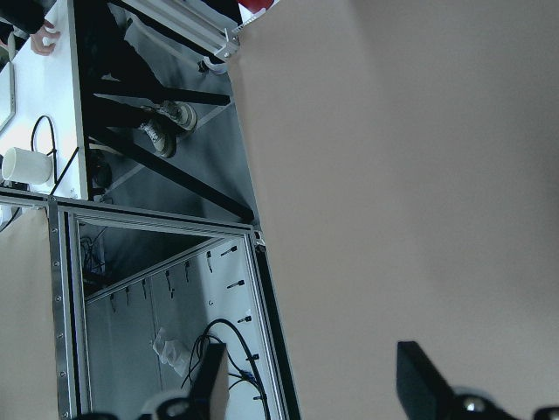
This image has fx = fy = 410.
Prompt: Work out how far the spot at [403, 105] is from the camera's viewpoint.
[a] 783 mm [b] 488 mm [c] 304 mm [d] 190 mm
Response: b

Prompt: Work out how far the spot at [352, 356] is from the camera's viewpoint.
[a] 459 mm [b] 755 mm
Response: a

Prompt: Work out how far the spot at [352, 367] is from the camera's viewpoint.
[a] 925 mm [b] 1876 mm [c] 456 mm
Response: c

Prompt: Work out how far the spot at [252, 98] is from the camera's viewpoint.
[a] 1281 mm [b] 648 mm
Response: b

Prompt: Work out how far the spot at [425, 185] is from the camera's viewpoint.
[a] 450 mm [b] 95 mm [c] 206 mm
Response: a

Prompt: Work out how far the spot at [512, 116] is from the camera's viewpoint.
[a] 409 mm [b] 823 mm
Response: a

